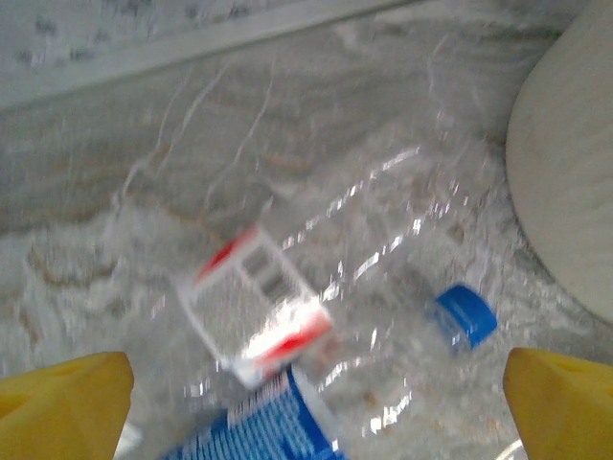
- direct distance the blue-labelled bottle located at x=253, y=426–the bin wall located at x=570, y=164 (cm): 18
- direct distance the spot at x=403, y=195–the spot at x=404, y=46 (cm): 10
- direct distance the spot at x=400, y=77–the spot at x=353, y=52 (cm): 4
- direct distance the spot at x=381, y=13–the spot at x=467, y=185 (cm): 13
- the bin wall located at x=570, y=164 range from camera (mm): 168
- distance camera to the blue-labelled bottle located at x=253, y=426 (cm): 16
